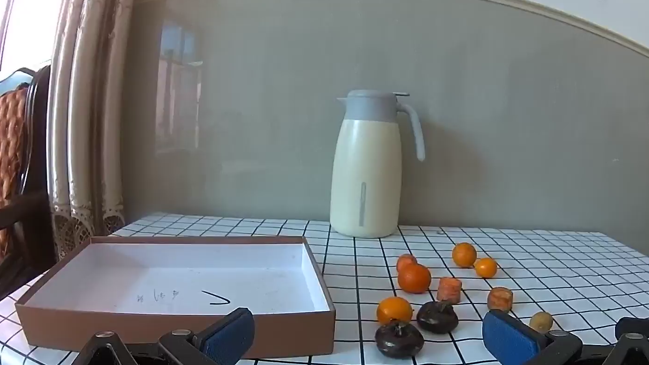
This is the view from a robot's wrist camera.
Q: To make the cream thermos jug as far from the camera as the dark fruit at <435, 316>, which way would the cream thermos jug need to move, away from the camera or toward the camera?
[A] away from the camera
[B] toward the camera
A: B
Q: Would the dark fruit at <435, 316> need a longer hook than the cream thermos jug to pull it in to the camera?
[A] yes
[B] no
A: B
